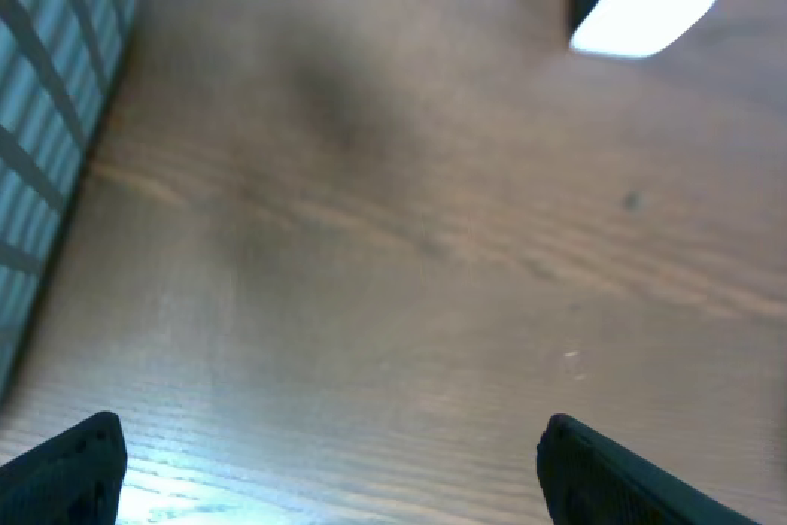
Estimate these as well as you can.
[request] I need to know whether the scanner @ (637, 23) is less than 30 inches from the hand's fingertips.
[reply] yes
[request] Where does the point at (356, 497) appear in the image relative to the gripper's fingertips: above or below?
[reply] below
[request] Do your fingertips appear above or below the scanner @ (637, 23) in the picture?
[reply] below
